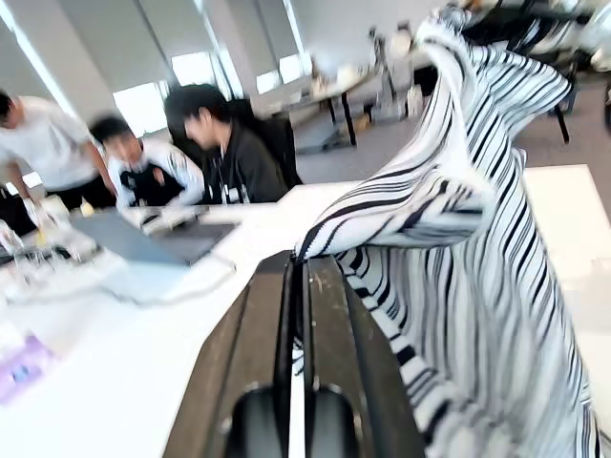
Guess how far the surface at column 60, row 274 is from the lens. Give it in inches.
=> Estimated at 39.2in.
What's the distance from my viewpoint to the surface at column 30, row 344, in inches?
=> Roughly 22.4in from the viewpoint.
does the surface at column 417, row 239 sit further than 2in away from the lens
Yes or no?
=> yes
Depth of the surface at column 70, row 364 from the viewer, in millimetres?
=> Somewhere near 586mm.
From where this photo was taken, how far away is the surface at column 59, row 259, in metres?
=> 1.131m.
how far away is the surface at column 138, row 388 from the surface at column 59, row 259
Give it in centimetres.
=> About 96.2cm, straight-line.
